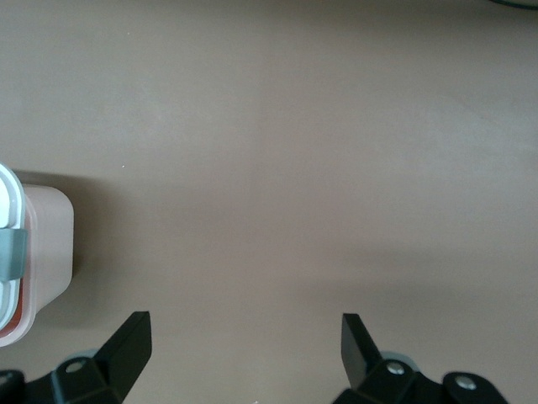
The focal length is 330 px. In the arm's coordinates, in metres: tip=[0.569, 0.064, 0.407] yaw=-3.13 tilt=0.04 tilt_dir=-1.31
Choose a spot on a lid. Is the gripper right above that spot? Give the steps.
Lid: at (13, 236)
Where the gripper would land: (264, 219)
Offset right in the picture ≈ -0.305 m
Offset up in the picture ≈ 0.006 m (measured parallel to the ground, though from here the point appears below the landing spot)
Picture right, in the arm's axes = (cos(yaw), sin(yaw)) = (cos(-3.13), sin(-3.13)) = (-1.000, -0.012)
Picture up, in the arm's axes = (-sin(yaw), cos(yaw)) = (0.012, -1.000)
Move = offset right × picture right + offset up × picture up = -0.305 × (-1.000, -0.012) + 0.006 × (0.012, -1.000) = (0.305, -0.002) m
Goal = tip + move = (0.569, 0.064) + (0.305, -0.002) = (0.874, 0.062) m
Distance to move = √(0.305² + (-0.002)²) = 0.305 m
Lined up (within 0.02 m)? 0.305 ≥ 0.02, so no
